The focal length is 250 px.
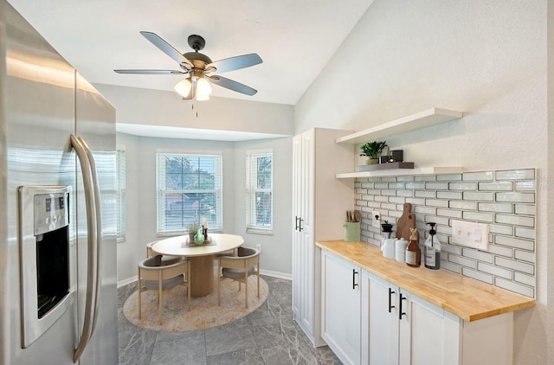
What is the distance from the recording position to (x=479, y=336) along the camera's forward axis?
116 cm

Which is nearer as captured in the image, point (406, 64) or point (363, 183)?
point (406, 64)

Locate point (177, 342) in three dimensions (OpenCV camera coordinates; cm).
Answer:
(-94, 152, 238)

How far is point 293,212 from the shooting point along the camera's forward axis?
9.20ft

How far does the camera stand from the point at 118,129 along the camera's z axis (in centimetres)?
343

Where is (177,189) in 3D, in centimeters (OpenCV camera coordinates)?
(-170, 13, 429)

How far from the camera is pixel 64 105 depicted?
83 cm

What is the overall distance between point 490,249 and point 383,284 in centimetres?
62

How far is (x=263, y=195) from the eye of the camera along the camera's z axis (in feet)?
14.0

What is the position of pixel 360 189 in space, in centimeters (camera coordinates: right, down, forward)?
(83, 7, 247)

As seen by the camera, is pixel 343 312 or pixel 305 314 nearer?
pixel 343 312

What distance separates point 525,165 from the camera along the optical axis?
1.26 m

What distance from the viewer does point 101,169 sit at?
1.14m

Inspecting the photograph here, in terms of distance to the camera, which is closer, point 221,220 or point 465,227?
point 465,227

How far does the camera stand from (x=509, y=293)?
4.25 ft

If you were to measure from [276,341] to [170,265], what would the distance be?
150cm

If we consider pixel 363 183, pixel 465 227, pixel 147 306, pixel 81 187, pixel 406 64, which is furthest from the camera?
pixel 147 306

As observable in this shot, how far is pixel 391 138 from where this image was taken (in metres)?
2.14

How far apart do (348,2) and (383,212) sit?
1.94m

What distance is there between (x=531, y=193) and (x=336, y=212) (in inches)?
56.3

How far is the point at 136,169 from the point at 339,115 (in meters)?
3.19

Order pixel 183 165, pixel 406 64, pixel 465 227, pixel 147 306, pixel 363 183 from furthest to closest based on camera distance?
pixel 183 165, pixel 147 306, pixel 363 183, pixel 406 64, pixel 465 227

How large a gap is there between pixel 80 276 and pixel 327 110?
2.83 metres
